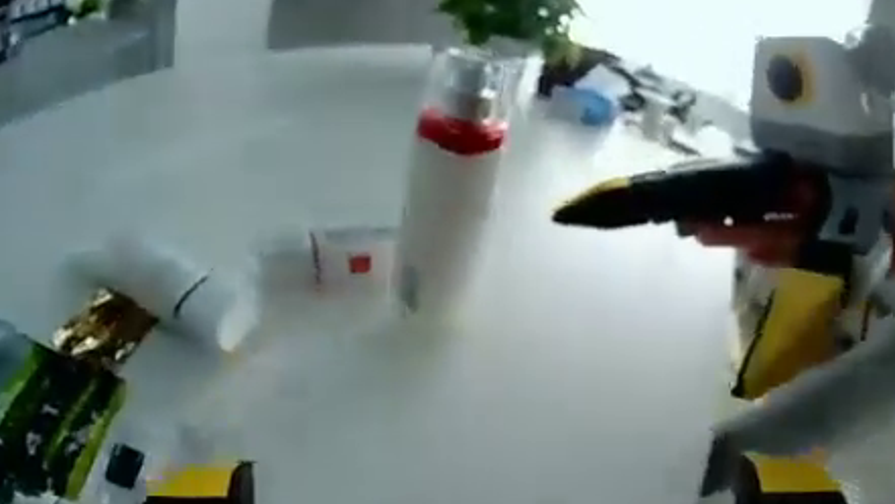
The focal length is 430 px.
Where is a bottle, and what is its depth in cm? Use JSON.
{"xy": [459, 147], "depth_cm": 19.5}
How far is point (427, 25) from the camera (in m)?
2.35
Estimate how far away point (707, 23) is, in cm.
164.3
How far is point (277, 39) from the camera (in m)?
2.73
